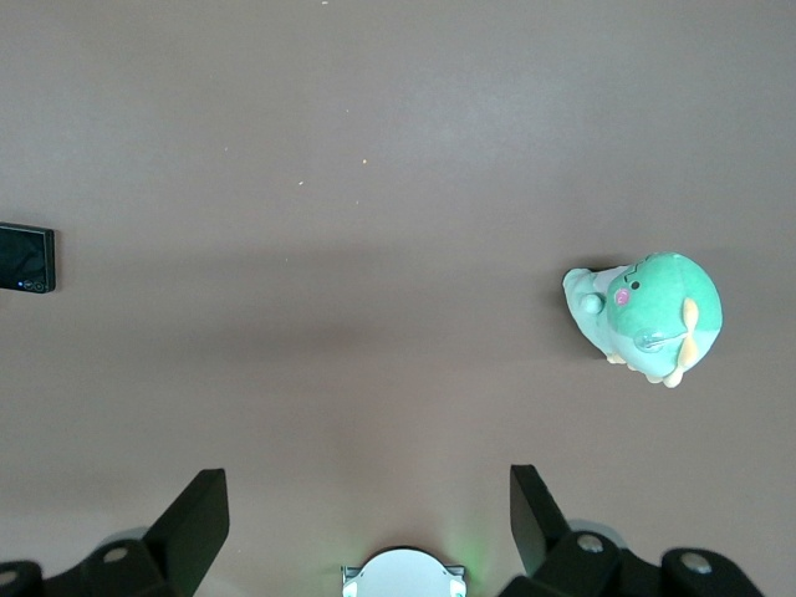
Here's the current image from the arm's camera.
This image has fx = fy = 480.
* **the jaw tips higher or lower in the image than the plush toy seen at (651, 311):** lower
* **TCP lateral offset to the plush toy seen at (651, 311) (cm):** 25 right
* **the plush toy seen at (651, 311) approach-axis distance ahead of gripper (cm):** 29
